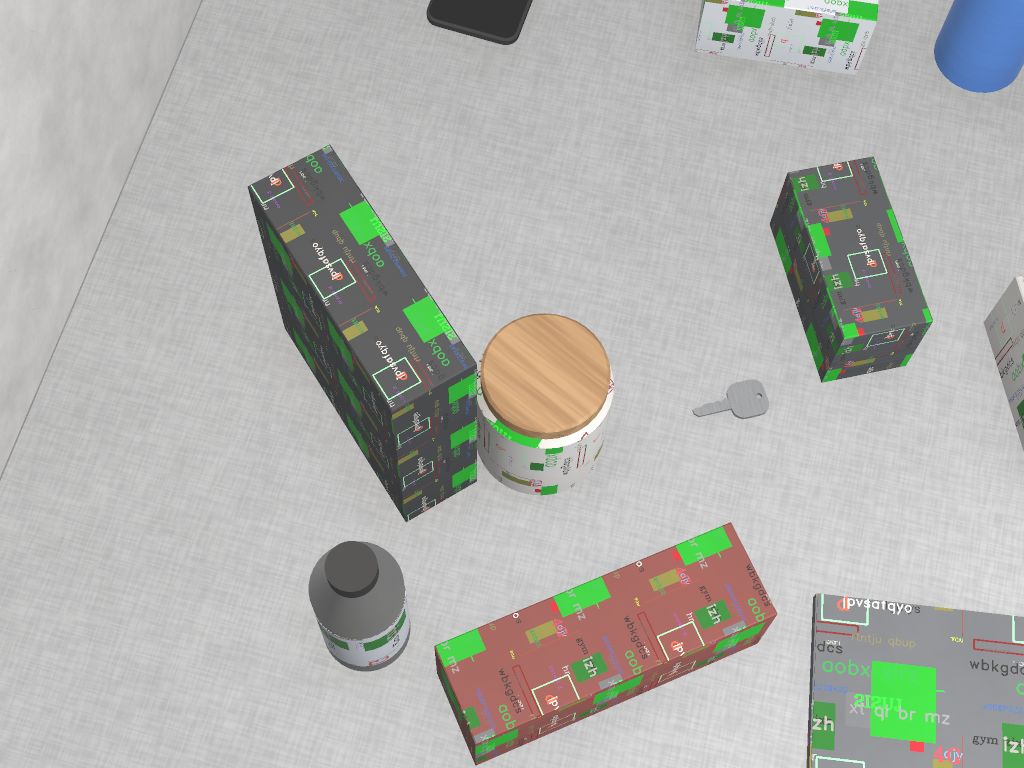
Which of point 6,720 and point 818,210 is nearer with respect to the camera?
point 6,720

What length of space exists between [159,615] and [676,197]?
46.9 cm

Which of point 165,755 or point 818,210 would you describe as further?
point 818,210

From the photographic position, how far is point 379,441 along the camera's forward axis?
3.188 ft

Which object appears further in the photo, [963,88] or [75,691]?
[963,88]

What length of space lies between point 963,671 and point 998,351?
23.0 centimetres

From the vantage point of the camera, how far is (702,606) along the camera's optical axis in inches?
37.67

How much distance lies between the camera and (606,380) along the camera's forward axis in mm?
972

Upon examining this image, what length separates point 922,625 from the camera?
102.1 centimetres

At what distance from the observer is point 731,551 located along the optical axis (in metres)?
0.971

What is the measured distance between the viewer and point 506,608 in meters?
1.031

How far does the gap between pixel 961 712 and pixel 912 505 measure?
14.2 cm

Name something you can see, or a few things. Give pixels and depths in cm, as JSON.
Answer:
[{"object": "box", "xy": [603, 642], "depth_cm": 94.7}]

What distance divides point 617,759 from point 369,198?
43.6cm

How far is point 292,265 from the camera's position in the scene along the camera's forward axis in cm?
92.6

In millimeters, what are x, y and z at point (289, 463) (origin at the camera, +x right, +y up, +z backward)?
(-150, -54, -1068)

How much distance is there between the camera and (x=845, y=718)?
39.23 inches

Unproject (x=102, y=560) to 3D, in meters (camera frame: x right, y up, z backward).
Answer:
(-0.269, -0.116, -1.038)
